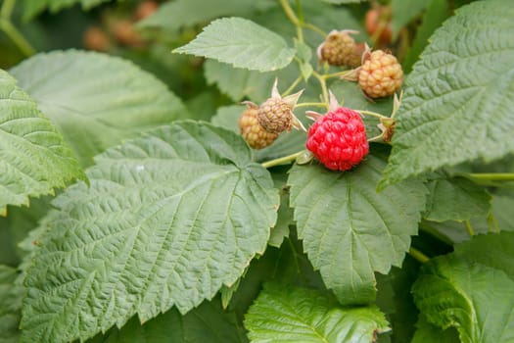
I'd like to know the distance between the ripe red raspberry at 339,139 and the unripe green raspberry at 380,74.
=> 3.0 cm
how wide the unripe green raspberry at 380,74 is?
=> 1.4 cm
For this image, determine the depth of the ripe red raspberry at 339,139.
=> 26.5 cm
Looking at the picture, what's the actual width of the thin green stem at 282,160?
=> 0.2 cm
Is the ripe red raspberry at 339,139's width bigger than 3.2 cm? Return a boolean.
=> false
